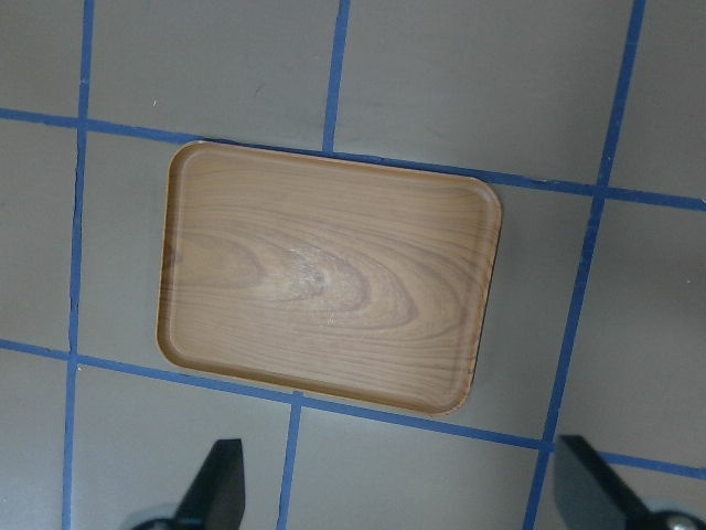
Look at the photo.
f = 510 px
Along the approach axis, how far is the tray seen at x=325, y=277 ahead of the jaws? 0.330 m
Please state the horizontal and vertical adjustment that aligns the gripper's axis with the tray seen at x=325, y=277. left by 0.043 m, up by 0.010 m
